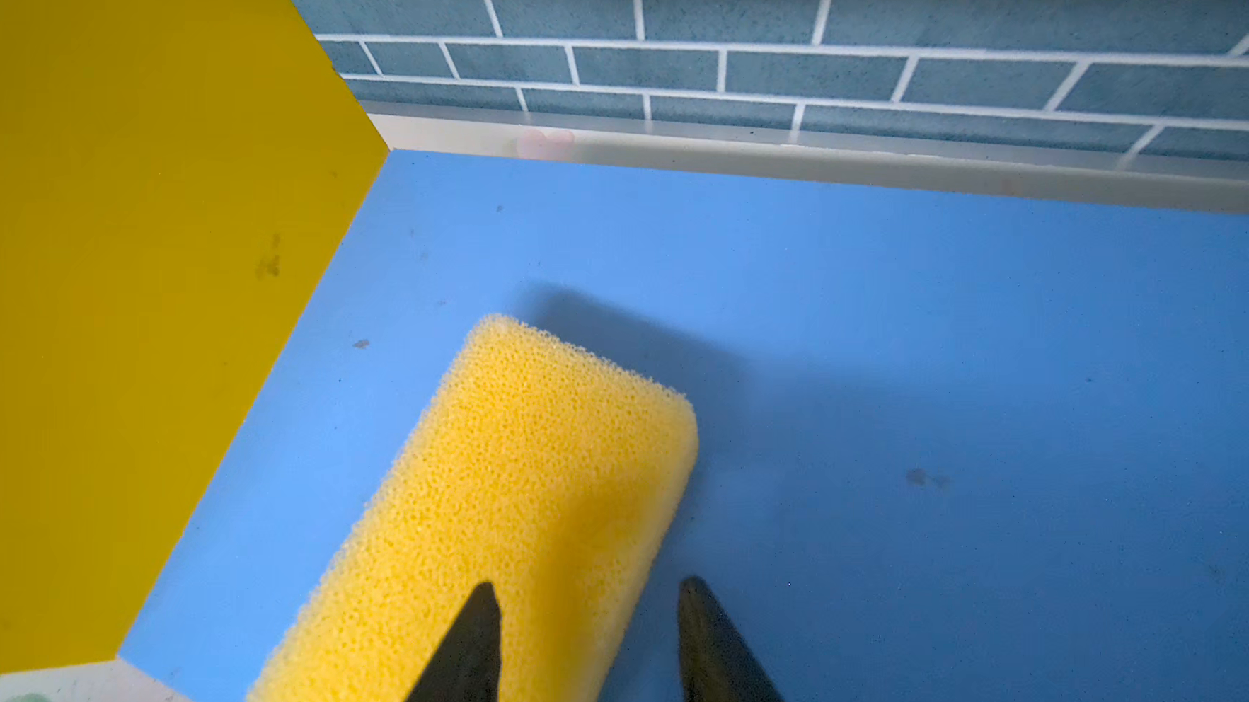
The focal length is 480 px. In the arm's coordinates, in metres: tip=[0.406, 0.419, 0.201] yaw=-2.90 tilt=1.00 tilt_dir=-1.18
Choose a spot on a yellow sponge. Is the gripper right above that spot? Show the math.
Yellow sponge: pixel (515, 510)
Where the gripper would land: (589, 605)
Error right in the picture ≈ -0.018 m
Error up in the picture ≈ 0.019 m
Picture right, in the arm's axes = (cos(yaw), sin(yaw)) = (cos(-2.90), sin(-2.90)) = (-0.971, -0.239)
Picture up, in the arm's axes = (-sin(yaw), cos(yaw)) = (0.239, -0.971)
Move = error right * picture right + error up * picture up = -0.018 * (-0.971, -0.239) + 0.019 * (0.239, -0.971) = (0.022, -0.014) m
New position = tip + move = (0.406, 0.419) + (0.022, -0.014) = (0.428, 0.405) m
Length of the move = sqrt(0.022^2 + (-0.014)^2) = 0.026 m
Lined up (within 0.02 m)? 0.026 >= 0.02, so no
